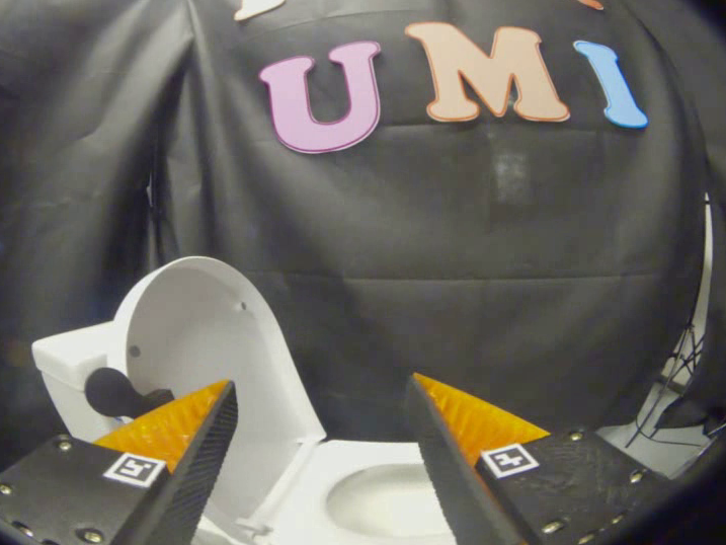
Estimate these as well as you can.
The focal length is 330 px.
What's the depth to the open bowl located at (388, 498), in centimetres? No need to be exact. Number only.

45

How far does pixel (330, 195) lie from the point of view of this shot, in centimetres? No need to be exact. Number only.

75

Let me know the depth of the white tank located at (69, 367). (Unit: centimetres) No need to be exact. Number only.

19

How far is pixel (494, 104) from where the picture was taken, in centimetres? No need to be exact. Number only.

63

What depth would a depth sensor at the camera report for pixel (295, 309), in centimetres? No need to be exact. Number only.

80

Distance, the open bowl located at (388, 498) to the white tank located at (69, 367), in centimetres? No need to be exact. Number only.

54

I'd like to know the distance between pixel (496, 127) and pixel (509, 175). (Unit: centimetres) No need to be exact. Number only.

13

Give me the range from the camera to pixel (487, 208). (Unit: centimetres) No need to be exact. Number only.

68

